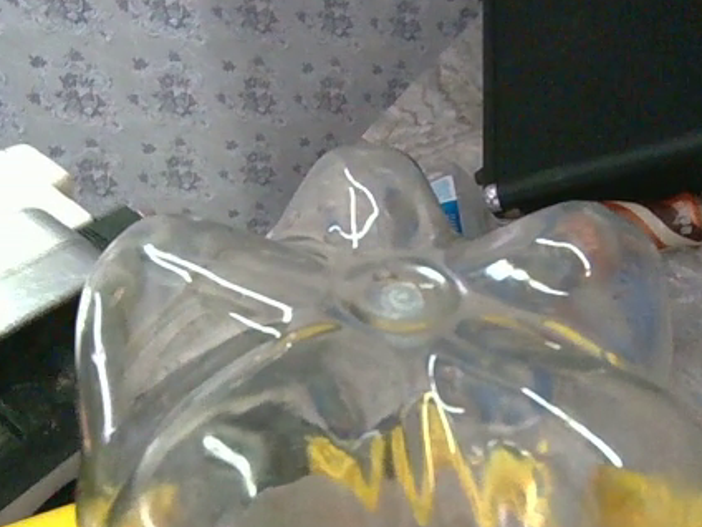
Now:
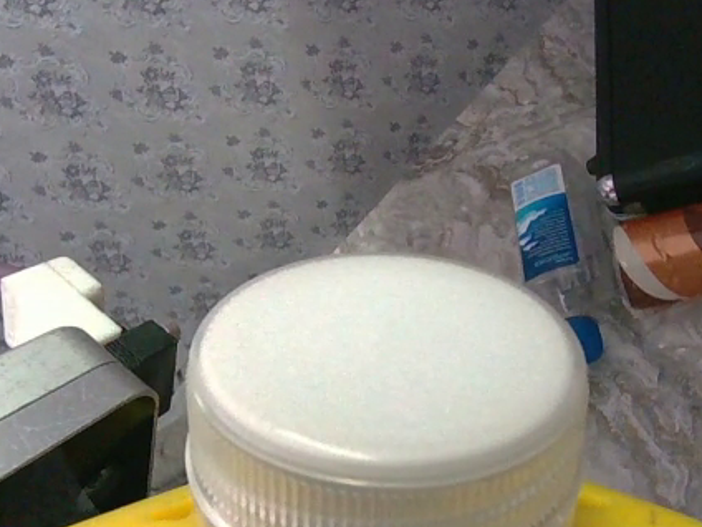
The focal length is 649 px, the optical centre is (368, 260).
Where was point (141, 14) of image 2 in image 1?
[63, 21]
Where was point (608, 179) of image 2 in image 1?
[492, 188]
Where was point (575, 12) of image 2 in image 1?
[467, 45]
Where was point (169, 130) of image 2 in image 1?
[86, 135]
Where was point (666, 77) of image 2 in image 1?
[540, 102]
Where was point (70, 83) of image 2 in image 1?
out of view
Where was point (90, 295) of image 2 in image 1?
moved
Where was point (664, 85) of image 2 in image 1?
[539, 109]
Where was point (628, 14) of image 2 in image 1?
[510, 48]
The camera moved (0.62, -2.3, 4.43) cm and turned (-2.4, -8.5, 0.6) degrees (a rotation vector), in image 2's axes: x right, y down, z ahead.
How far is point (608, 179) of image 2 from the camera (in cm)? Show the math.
In image 1: (492, 188)
Lens distortion: small
Without the rotation = (492, 188) rotated by (2.4, 8.5, -0.6) degrees = (596, 155)
Parallax in y = 155 - 179 = -24 px
Pixels from centre = 155 - 260 = -105 px
Depth = (focal length · move down - pixels from centre · move ahead) / parallax = (649 · (-2.3) - (-105) · 4.43) / (-24) = (-1492.7 - (-465.15)) / (-24) = -1027.55 / (-24) = 42.8 cm
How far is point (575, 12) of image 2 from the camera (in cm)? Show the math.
In image 1: (467, 45)
Lens distortion: small
Without the rotation = (467, 45) rotated by (2.4, 8.5, -0.6) degrees = (568, 5)
Parallax in x = 568 - 575 = -7 px, too small to triangulate
Depth by eye ≈ 61.0 cm
